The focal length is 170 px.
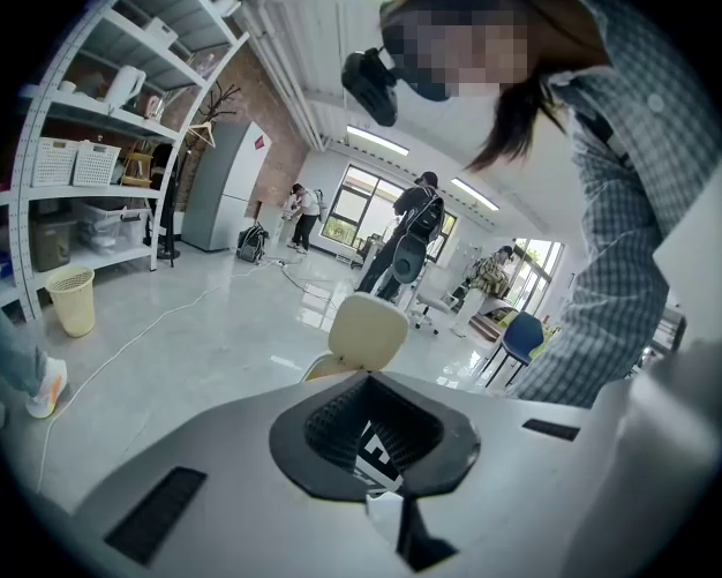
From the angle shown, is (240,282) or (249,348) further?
(240,282)

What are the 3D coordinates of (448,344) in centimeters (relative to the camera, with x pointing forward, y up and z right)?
(202.3, -70.8, 110.8)

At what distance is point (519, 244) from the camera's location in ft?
15.330

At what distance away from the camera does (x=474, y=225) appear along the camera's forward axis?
4.358 metres

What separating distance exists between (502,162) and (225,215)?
4005 mm

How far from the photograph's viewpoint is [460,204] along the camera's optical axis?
4206 millimetres

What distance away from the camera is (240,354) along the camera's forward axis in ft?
2.557

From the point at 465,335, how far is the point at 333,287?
2.352 m

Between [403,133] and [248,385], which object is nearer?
[248,385]

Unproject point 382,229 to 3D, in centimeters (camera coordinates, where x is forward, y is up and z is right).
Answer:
(452.7, 161.6, 56.7)

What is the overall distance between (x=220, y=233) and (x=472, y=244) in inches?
223.02

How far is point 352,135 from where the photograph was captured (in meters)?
3.225

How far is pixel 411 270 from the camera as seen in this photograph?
1593 mm

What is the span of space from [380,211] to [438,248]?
1.978 meters

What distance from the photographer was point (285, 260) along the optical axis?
8.399ft

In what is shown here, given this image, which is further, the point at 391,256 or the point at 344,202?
the point at 344,202

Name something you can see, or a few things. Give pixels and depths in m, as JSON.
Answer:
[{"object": "upright lid", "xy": [367, 332], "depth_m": 0.470}]

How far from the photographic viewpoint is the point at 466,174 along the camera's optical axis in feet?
9.393
